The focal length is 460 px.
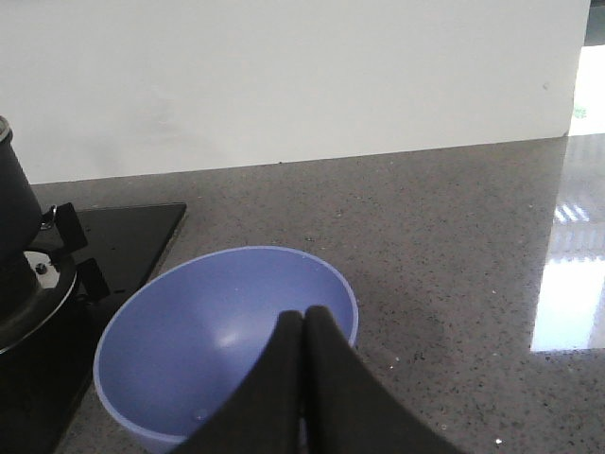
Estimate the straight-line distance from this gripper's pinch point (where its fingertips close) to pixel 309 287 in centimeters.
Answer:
20.0

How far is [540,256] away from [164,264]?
346 mm

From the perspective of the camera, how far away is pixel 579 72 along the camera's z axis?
1.811 ft

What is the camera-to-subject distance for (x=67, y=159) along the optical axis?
2.105 feet

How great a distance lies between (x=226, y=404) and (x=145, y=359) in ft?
0.80

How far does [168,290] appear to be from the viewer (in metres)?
0.32

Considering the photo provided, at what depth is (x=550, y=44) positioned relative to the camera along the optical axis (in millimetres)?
540

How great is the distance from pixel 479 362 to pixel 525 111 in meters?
0.39

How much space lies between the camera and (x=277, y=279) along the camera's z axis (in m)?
0.33

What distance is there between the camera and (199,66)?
57.2 centimetres

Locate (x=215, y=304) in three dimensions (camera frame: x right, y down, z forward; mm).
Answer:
(-66, 63, 336)

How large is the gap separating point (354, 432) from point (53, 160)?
686mm

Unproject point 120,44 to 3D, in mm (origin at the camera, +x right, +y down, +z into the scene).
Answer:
(-223, -207, 561)

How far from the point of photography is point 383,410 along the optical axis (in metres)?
0.07

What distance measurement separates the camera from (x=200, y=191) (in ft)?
1.91

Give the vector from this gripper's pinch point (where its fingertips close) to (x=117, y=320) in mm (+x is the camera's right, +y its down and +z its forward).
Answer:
(-116, 31, 167)

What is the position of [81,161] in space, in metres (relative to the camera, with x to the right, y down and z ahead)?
(-0.309, -0.077, 0.642)

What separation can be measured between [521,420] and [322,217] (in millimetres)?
277

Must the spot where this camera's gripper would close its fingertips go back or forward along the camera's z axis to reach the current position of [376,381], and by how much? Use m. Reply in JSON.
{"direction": "back", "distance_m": 0.037}

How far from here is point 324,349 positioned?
0.297 feet

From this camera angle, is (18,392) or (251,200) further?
(251,200)

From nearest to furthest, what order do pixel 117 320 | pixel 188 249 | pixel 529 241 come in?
1. pixel 117 320
2. pixel 529 241
3. pixel 188 249

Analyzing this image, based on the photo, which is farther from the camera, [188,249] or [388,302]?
[188,249]

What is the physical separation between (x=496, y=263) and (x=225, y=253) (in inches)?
9.08

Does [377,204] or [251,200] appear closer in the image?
[377,204]

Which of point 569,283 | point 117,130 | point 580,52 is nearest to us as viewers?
point 569,283

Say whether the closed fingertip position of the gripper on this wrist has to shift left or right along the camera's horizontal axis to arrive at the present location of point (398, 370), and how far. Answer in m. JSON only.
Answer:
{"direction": "right", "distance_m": 0.062}
